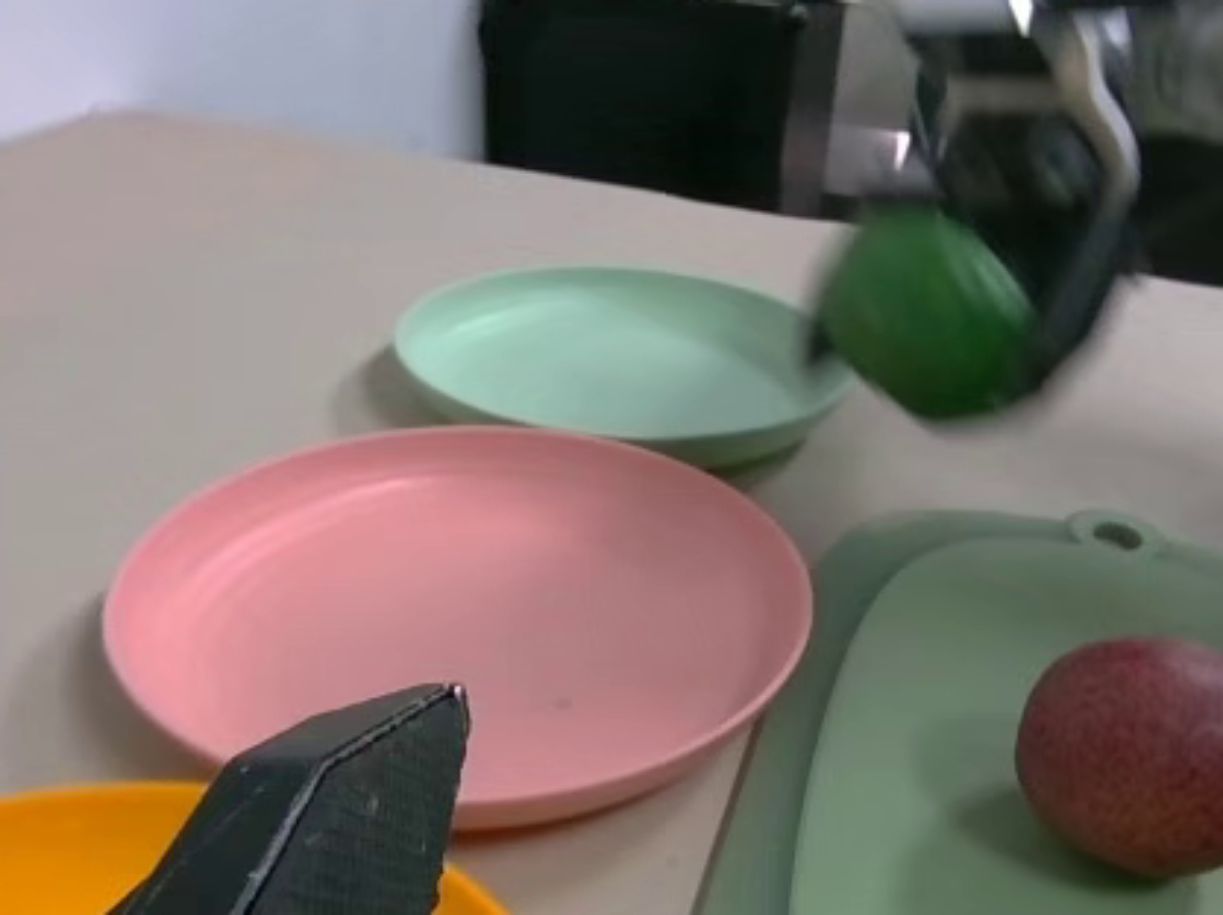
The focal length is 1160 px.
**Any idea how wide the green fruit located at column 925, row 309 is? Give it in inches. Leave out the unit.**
2.4

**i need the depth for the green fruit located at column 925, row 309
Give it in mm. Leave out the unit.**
311

